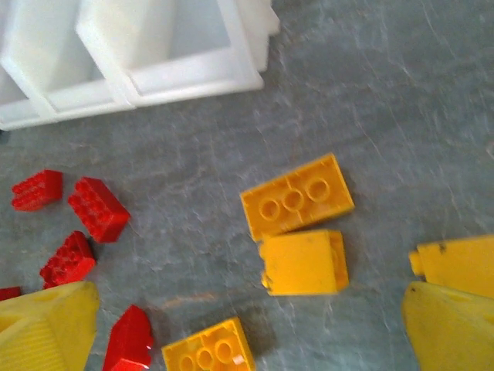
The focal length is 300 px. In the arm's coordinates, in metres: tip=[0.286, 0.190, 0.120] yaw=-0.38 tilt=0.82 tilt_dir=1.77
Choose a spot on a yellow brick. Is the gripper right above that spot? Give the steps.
Yellow brick: at (304, 262)
Going straight down, the gripper lands at: (322, 276)
Gap right in the picture ≈ -0.009 m
Gap up in the picture ≈ 0.007 m
Picture right, in the arm's axes = (cos(yaw), sin(yaw)) = (cos(-0.38), sin(-0.38)) = (0.929, -0.371)
Picture up, in the arm's axes = (-sin(yaw), cos(yaw)) = (0.371, 0.929)
Move = gap right * picture right + gap up * picture up = -0.009 * (0.929, -0.371) + 0.007 * (0.371, 0.929) = (-0.006, 0.010) m
Target = tip + move = (0.286, 0.190) + (-0.006, 0.010) = (0.280, 0.200) m
Distance to move = sqrt((-0.006)^2 + 0.010^2) = 0.012 m
Lined up (within 0.02 m)? 0.012 < 0.02, so yes
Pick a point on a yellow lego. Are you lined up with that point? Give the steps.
Yellow lego: at (309, 195)
Going straight down, the gripper lands at: (322, 276)
Gap right in the picture ≈ -0.008 m
Gap up in the picture ≈ 0.044 m
Picture right, in the arm's axes = (cos(yaw), sin(yaw)) = (cos(-0.38), sin(-0.38)) = (0.929, -0.371)
Picture up, in the arm's axes = (-sin(yaw), cos(yaw)) = (0.371, 0.929)
Move = gap right * picture right + gap up * picture up = -0.008 * (0.929, -0.371) + 0.044 * (0.371, 0.929) = (0.009, 0.044) m
Target = tip + move = (0.286, 0.190) + (0.009, 0.044) = (0.295, 0.234) m
Distance to move = sqrt(0.009^2 + 0.044^2) = 0.045 m
Lined up (within 0.02 m)? 0.045 >= 0.02, so no
